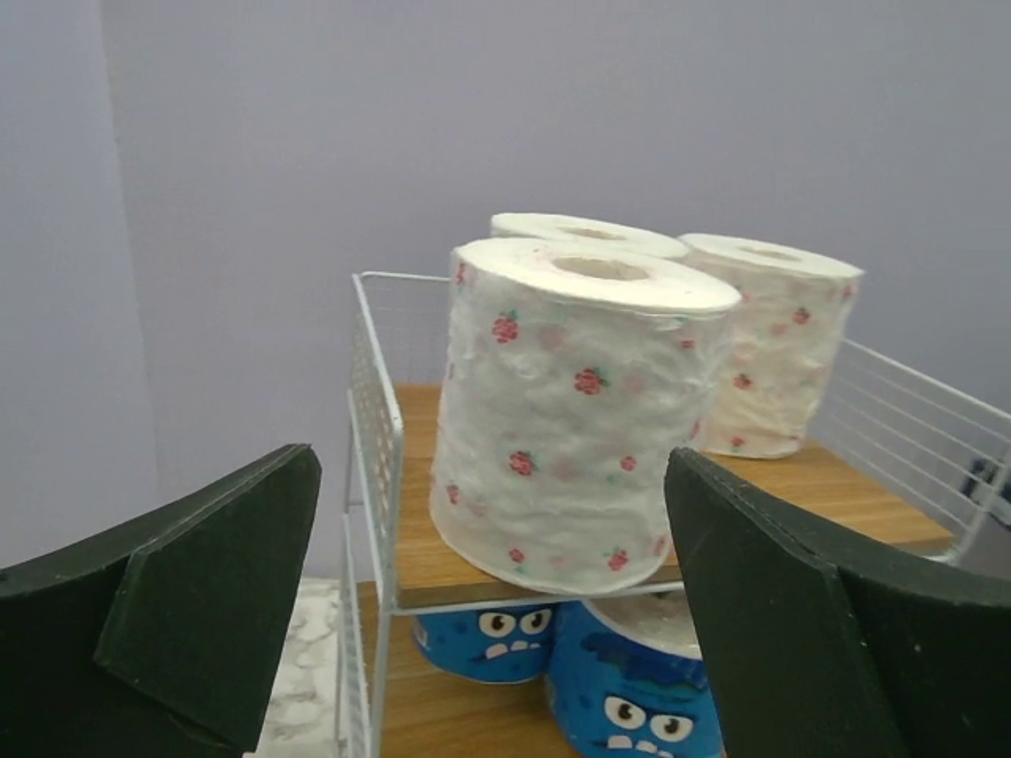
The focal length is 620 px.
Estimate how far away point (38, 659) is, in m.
0.06
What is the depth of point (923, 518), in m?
0.33
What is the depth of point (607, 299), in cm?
19.1
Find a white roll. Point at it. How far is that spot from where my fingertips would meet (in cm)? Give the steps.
Where the fingertips would meet: pixel (483, 464), depth ≈ 14.9 cm
White roll: pixel (588, 351), depth ≈ 19.5 cm
Ahead = object depth - fingertip depth = 19.5 - 14.9 = 4.6 cm
Right of the fingertips ≈ 3.1 cm
Down from the fingertips ≈ -3.0 cm
Distance = √(ahead² + right² + down²) = √(4.6² + 3.1² + (-3.0)²) = 6.3 cm
